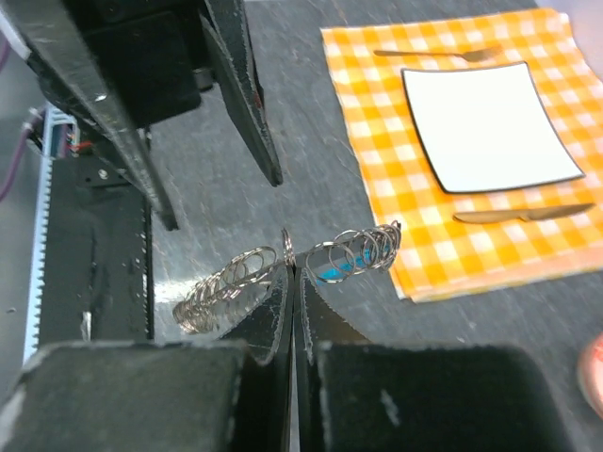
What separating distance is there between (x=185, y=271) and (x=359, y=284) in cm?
21.1

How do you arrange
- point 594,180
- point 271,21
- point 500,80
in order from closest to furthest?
point 594,180 → point 500,80 → point 271,21

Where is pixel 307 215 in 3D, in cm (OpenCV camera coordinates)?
(1.0, -1.5, 48.0)

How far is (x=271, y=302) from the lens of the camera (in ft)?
0.348

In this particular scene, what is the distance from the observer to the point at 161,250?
0.447 meters

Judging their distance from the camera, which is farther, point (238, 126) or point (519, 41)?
point (519, 41)

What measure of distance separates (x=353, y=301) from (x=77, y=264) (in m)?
0.329

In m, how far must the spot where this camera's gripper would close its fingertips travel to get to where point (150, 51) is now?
0.125

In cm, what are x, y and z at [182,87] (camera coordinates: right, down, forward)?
(-6.1, -7.2, 18.9)

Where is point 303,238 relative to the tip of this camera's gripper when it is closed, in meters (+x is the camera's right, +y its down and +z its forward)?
(0.007, -0.006, 0.318)

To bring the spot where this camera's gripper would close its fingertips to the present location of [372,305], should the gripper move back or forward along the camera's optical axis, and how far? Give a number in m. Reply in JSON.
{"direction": "forward", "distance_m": 0.292}

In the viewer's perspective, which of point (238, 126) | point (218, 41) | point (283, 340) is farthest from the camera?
point (238, 126)

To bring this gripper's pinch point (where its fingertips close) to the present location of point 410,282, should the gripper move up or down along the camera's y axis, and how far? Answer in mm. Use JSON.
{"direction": "down", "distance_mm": 47}

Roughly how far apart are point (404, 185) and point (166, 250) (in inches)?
12.64

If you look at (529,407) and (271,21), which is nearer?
(529,407)

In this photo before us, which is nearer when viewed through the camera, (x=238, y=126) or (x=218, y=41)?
(x=218, y=41)

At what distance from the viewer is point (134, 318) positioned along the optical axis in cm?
41.3

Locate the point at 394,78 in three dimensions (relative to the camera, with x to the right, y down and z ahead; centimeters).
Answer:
(14.9, -23.4, 57.7)

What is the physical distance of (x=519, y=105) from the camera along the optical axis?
0.559m

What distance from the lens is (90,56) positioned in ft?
0.441

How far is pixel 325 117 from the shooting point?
1.783 feet

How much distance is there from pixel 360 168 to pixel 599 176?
357mm

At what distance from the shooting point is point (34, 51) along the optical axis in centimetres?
13.4

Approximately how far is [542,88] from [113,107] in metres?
0.677

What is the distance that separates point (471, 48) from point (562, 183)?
10.68 inches

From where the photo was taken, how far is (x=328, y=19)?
624mm

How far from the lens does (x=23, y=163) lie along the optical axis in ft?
1.560
